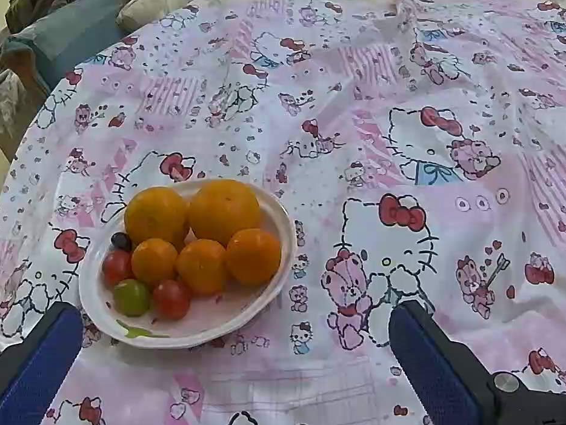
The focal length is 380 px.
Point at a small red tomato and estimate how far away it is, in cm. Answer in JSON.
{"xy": [171, 297], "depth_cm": 28.8}
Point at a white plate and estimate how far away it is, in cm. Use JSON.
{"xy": [242, 299], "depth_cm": 29.1}
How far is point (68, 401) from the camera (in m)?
0.242
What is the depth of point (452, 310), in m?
0.231
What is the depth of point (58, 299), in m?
0.321
